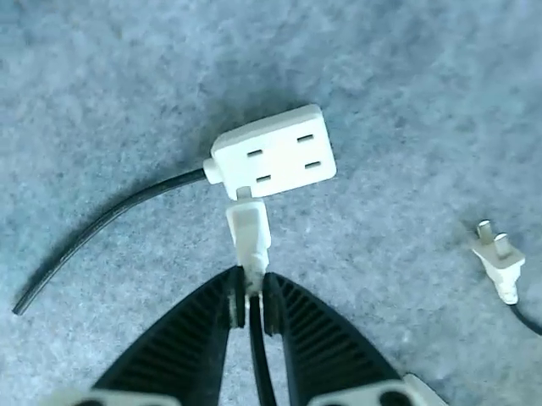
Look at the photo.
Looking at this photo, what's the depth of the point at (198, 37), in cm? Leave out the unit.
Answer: 15.3
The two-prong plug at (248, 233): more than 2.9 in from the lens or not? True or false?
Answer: True
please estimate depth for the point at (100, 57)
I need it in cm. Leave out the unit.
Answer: 15.3
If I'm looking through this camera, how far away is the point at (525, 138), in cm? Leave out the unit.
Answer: 18.1
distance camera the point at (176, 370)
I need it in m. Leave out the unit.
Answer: 0.084
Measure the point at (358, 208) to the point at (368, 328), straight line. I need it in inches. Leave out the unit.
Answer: 3.3
